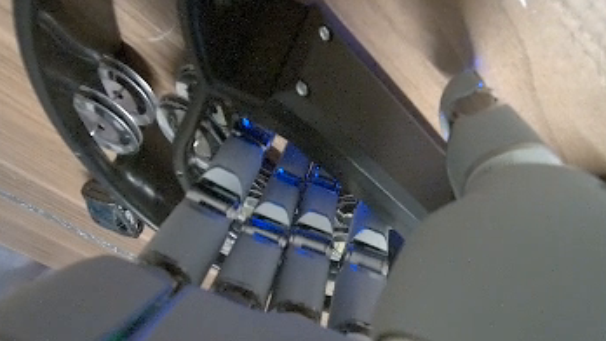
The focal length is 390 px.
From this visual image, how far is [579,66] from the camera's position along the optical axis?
0.414ft

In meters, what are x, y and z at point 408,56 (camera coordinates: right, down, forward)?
(0.039, -0.038, 0.145)

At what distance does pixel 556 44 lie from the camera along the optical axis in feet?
0.406

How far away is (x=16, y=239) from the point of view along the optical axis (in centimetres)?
53.4

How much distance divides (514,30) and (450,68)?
24mm

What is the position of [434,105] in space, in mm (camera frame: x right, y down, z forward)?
(54, -24, 157)

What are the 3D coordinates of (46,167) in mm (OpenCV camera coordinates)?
(-202, 1, 324)

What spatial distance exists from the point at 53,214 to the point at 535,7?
1.450 feet

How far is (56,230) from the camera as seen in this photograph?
0.448 meters

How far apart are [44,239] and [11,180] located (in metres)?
0.150

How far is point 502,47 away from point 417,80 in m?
0.031

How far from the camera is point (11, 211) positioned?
44.3 centimetres

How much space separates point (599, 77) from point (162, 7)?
162mm

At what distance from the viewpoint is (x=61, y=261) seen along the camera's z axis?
1.858ft

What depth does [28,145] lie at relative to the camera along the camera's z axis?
302mm

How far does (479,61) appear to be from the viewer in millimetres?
137

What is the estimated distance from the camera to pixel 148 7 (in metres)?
0.169
